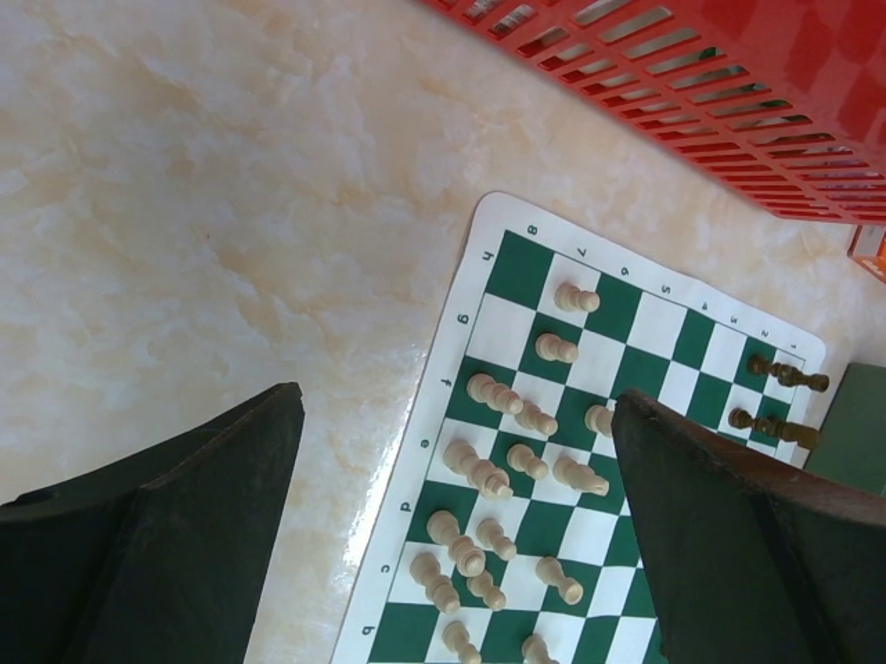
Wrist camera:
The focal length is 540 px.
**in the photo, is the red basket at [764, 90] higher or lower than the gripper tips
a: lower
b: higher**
b

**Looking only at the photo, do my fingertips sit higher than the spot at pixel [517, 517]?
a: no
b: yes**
b

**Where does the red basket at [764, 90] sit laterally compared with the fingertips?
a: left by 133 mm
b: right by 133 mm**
b

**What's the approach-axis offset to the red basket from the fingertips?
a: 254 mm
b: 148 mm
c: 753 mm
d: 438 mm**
b

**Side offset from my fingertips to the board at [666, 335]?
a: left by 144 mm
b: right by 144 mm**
b

